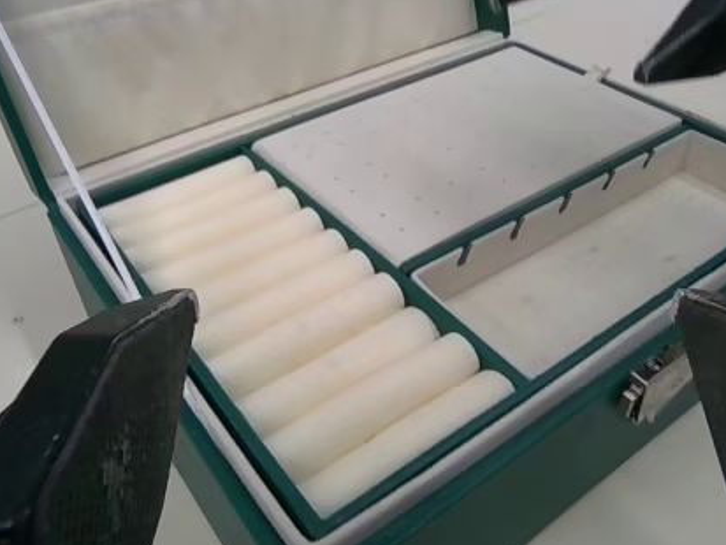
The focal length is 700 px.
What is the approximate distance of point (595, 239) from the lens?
238 millimetres

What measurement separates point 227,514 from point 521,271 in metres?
0.119

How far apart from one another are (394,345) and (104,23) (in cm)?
16.0

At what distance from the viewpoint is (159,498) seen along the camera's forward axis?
0.084 m

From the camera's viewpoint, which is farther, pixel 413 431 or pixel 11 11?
pixel 11 11

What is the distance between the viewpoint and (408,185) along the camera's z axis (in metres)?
0.239

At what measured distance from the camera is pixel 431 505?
14.9cm

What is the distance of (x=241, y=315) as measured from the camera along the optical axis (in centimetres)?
20.0

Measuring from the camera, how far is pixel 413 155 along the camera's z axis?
0.253 metres

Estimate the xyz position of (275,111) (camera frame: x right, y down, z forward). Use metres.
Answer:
(-0.037, -0.067, 0.289)

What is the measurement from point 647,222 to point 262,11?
0.560 ft

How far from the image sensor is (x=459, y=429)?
6.21 inches

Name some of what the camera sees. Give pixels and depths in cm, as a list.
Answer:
- tray (480, 203): 23.0 cm
- metal clasp (654, 384): 17.1 cm

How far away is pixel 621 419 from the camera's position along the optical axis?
188 mm

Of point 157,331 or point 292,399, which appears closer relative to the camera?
point 157,331

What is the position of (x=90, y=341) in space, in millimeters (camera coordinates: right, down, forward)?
(-30, 7, 76)
